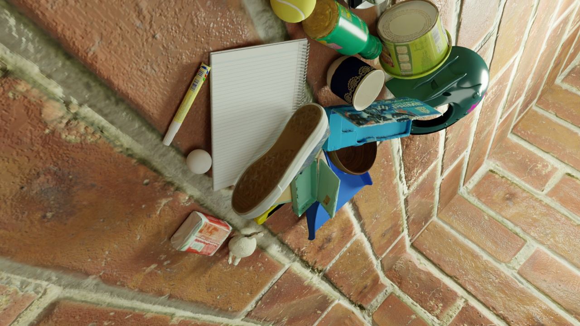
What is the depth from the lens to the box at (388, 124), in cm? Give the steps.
Opposite edges: (328, 136), (441, 114)
Actual size parallel to the image plane ≈ 24.0 cm
Size in pixels = √((441 - 328)² + (136 - 114)²) = 115 px
Focal length ≈ 420 px
Depth = focal length · actual size / size in pixels = 420 · 24.0 / 115 = 87.7 cm
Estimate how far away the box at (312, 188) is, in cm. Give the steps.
Opposite edges: (321, 158), (297, 216)
Actual size parallel to the image plane ≈ 13.7 cm
Size in pixels = √((321 - 297)² + (216 - 158)²) = 63 px
Depth = focal length · actual size / size in pixels = 420 · 13.7 / 63 = 91.3 cm
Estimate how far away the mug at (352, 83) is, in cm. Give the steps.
Opposite edges: (328, 68), (378, 95)
Actual size parallel to the image plane ≈ 11.2 cm
Size in pixels = √((378 - 328)² + (95 - 68)²) = 57 px
Depth = focal length · actual size / size in pixels = 420 · 11.2 / 57 = 82.5 cm
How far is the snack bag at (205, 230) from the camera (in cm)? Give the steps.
Opposite edges: (170, 241), (232, 228)
Actual size parallel to the image plane ≈ 12.3 cm
Size in pixels = √((232 - 170)² + (241 - 228)²) = 63 px
Depth = focal length · actual size / size in pixels = 420 · 12.3 / 63 = 82.0 cm
